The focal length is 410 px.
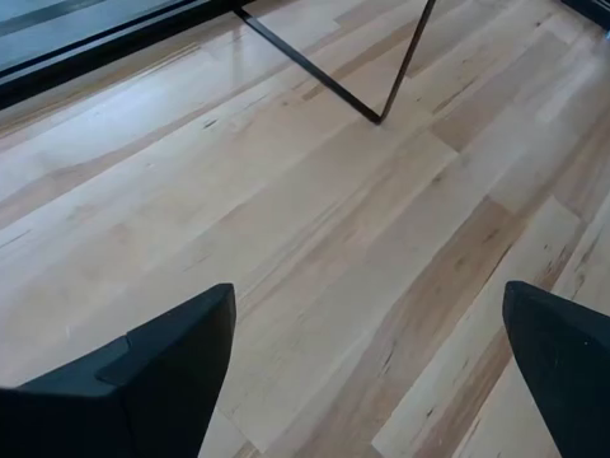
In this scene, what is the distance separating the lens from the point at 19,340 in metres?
0.253

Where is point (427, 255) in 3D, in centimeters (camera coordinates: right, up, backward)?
(9.7, -2.1, -31.9)

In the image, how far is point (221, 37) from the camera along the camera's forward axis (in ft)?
1.347

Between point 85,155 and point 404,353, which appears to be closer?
point 404,353

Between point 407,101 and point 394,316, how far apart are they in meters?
0.225

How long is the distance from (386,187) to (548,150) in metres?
0.190

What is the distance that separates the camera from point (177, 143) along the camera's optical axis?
0.340 meters

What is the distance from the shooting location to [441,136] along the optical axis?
0.387 m

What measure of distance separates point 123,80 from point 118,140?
0.067 metres

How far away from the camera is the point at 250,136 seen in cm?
35.4

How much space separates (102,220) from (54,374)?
255 millimetres

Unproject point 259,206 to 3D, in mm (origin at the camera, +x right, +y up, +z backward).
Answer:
(-34, 17, -321)

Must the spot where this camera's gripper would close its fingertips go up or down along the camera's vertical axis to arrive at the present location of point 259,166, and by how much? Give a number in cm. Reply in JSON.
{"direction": "up", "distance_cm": 7.1}

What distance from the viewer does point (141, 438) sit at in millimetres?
67

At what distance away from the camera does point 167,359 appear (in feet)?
0.243

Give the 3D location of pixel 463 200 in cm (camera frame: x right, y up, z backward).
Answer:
(13.9, 2.5, -35.2)

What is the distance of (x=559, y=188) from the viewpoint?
14.78 inches

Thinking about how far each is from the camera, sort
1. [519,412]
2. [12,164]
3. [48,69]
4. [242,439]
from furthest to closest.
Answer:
[48,69], [12,164], [519,412], [242,439]

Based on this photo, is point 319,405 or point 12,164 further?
point 12,164

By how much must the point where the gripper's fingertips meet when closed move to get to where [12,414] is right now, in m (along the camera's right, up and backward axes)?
(-0.048, 0.001, 0.064)

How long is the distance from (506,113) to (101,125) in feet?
1.260

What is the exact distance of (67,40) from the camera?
37.0 cm

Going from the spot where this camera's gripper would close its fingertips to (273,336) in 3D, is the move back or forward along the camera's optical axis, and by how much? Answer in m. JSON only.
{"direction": "forward", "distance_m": 0.165}

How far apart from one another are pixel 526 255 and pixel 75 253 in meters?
0.342

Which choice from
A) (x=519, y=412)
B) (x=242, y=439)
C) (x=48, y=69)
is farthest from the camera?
(x=48, y=69)

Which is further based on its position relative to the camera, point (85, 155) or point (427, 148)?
point (427, 148)

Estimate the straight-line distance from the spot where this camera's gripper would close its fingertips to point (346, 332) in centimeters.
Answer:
17.9
